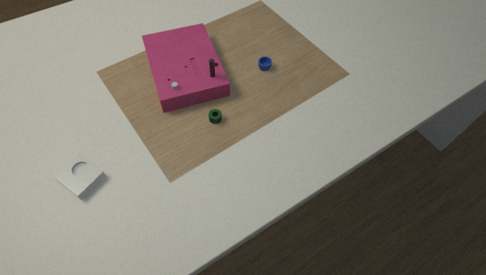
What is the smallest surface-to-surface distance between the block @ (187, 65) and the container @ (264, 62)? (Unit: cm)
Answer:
about 9.5 cm
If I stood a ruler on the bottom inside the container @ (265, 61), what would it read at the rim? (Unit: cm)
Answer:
about 1.5 cm
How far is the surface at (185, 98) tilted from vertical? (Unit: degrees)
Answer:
about 0 degrees
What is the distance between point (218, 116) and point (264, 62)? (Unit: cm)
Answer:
about 21.2 cm
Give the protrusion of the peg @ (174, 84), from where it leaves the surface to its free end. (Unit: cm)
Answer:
about 1.1 cm
